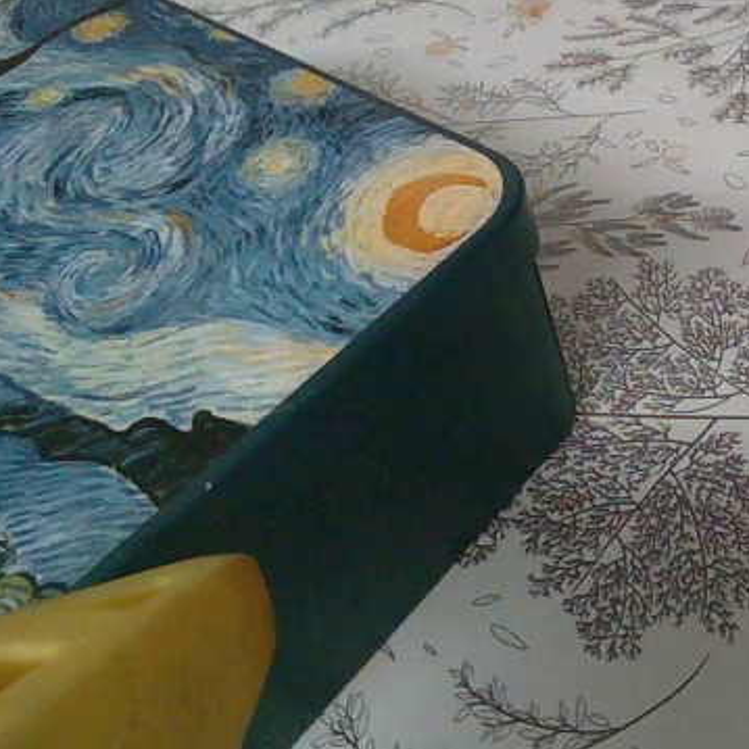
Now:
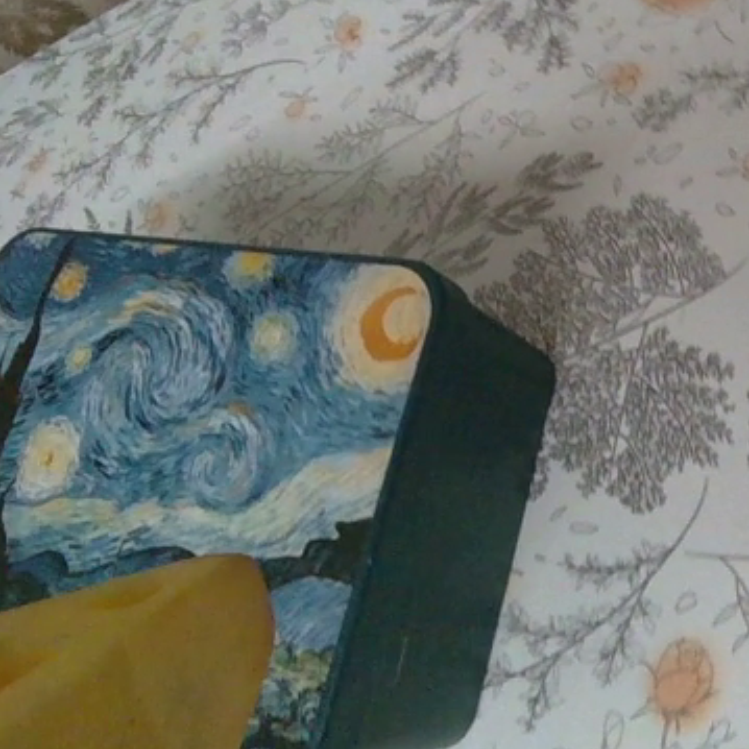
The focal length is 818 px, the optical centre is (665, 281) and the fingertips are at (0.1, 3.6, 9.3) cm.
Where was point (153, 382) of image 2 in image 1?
[104, 153]
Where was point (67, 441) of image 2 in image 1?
out of view
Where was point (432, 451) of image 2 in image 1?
[386, 397]
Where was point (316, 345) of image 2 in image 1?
[323, 193]
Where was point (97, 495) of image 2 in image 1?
out of view
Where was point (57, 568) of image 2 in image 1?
out of view
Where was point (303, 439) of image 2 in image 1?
[232, 289]
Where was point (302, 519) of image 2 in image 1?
[157, 385]
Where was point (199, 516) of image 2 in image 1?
[33, 320]
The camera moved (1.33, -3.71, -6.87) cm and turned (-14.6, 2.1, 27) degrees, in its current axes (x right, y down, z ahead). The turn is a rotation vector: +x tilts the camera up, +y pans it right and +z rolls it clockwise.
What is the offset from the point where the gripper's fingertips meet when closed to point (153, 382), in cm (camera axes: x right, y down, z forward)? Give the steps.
In image 1: (104, 153)
Lens distortion: small
With the camera's turn undone = (104, 153) rotated by (14.6, -2.1, -27) degrees = (-5, 231)
Shift in x = -5 - 153 = -158 px
Pixels from centre = -5 - 665 = -670 px
Depth = (focal length · move right - pixels from centre · move ahead) / shift = (818 · 1.33 - (-670) · (-6.87)) / (-158) = (1087.94 - 4602.9) / (-158) = -3514.96 / (-158) = 22.2 cm
Right of the camera ≈ -14.1 cm
Down from the camera ≈ 2.8 cm
From the fingertips = (right, down, depth) - fingertips = (-14.1, 2.8, 22.2) - (0.1, 3.6, 9.3) = (-14.2, -0.8, 12.9) cm
Would the fingertips close on that exact spot? no
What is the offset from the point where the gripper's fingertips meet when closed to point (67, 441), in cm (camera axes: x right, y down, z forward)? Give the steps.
In image 1: out of view, so can't triangulate
Depth ≈ 22.5 cm
Right of the camera ≈ -16.7 cm
Down from the camera ≈ 4.5 cm
From the fingertips = (right, down, depth) - fingertips = (-16.7, 4.5, 22.5) - (0.1, 3.6, 9.3) = (-16.8, 0.9, 13.2) cm
Would the fingertips close on that exact spot? no
